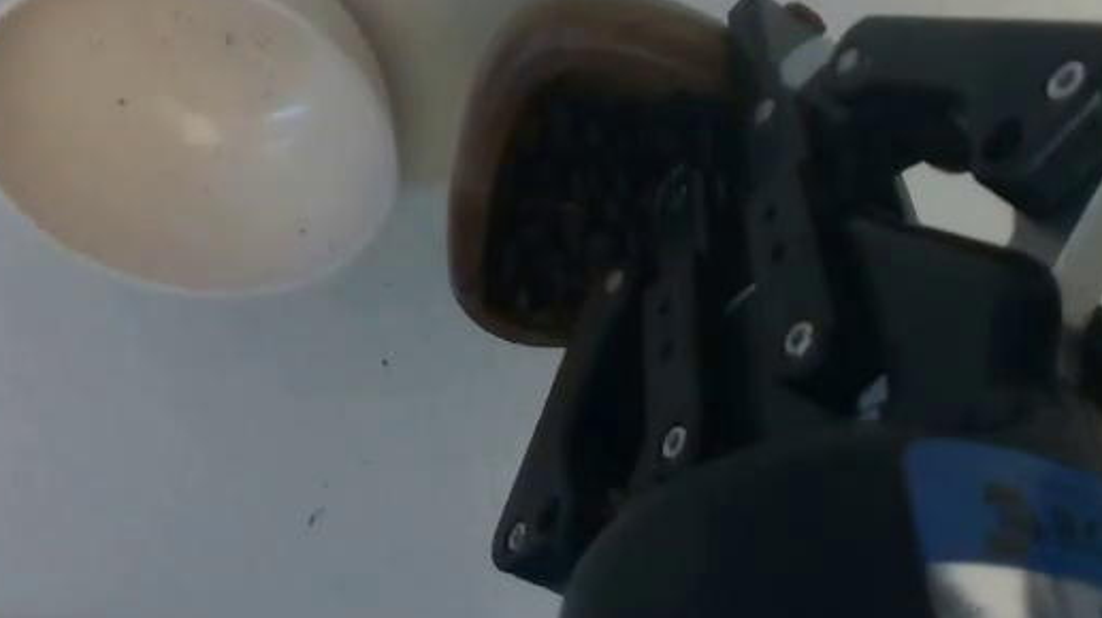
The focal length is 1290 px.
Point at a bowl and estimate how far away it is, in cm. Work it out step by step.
Pixel: (175, 109)
Opposite edges: (39, 229), (346, 10)
Size in the image = √((346 − 39)² + (229 − 10)²) = 377 px
Physical size ≈ 11.6 cm
Distance = focal length × physical size / size in the image = 1290 × 11.6 / 377 = 39.7 cm
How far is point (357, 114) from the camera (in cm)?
39.2
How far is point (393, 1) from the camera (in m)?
0.395
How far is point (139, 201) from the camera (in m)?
0.410
